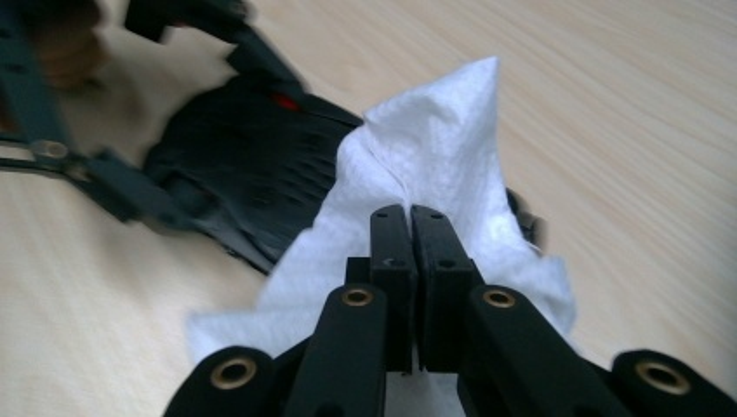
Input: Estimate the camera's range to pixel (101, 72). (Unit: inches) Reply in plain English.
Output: Relative to the camera, pixel (101, 72) sits at a depth of 7.9 inches.
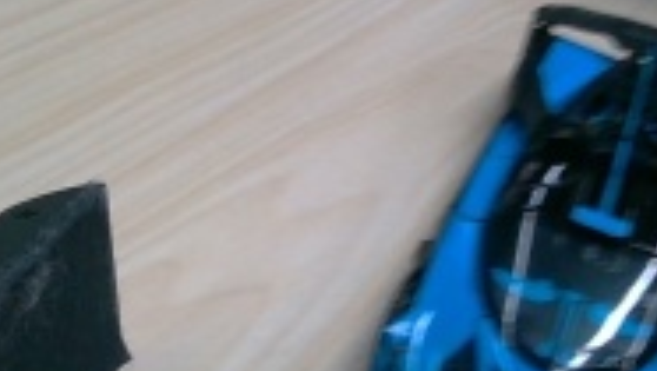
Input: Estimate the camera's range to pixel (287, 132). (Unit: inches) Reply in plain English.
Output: Relative to the camera, pixel (287, 132) sits at a depth of 8.7 inches.
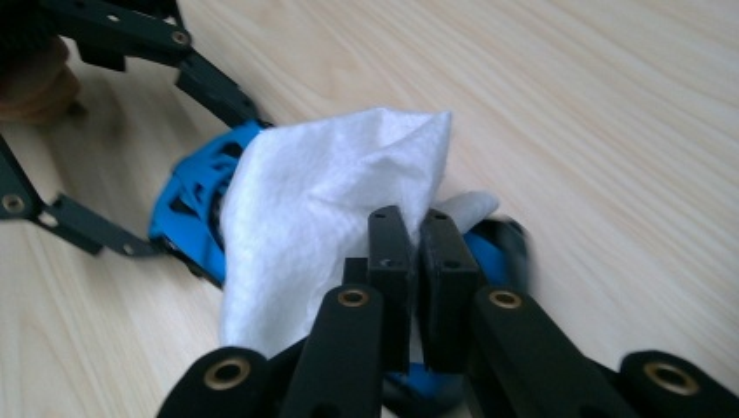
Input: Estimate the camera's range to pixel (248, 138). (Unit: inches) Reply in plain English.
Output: Relative to the camera, pixel (248, 138) sits at a depth of 6.3 inches.
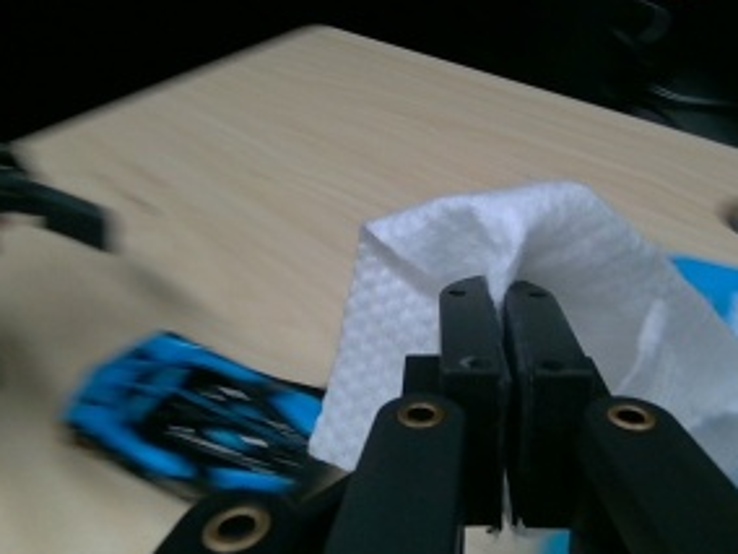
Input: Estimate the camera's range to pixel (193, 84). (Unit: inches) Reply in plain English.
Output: Relative to the camera, pixel (193, 84) sits at a depth of 24.0 inches.
